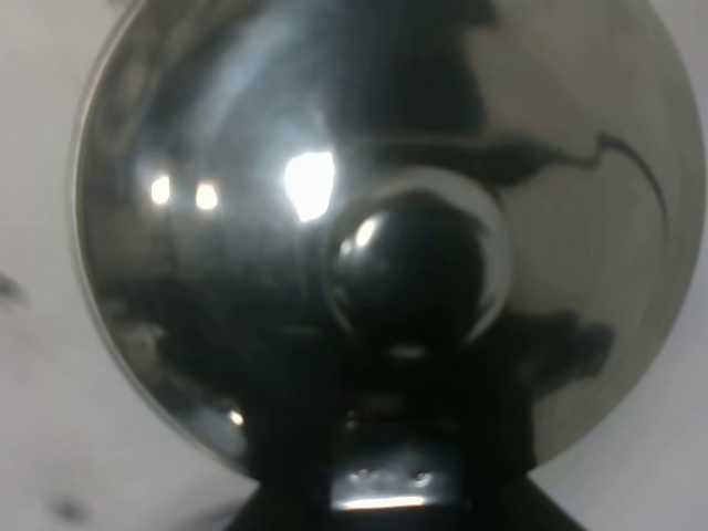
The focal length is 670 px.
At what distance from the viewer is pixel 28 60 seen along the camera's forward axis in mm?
210

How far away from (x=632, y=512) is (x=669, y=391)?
2.86 inches

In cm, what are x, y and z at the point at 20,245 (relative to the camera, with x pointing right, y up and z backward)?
(-11.0, 0.7, -22.3)

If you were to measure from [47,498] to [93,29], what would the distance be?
0.545ft

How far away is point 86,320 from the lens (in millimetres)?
237

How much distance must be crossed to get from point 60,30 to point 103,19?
0.013 m

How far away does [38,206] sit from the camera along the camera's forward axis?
222 millimetres

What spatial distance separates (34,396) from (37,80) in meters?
0.107

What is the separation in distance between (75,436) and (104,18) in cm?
14.5

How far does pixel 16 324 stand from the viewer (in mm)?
229

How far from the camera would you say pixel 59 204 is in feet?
0.734

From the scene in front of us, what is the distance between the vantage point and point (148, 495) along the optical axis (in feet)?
0.862

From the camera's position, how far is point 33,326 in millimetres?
231

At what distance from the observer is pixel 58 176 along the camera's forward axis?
22.1cm

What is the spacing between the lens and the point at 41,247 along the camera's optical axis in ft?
0.739

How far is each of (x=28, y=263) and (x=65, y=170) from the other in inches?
1.32

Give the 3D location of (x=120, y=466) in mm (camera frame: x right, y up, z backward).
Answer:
(-89, -75, -256)

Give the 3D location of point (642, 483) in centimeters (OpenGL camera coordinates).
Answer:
(15.3, -11.7, -36.5)
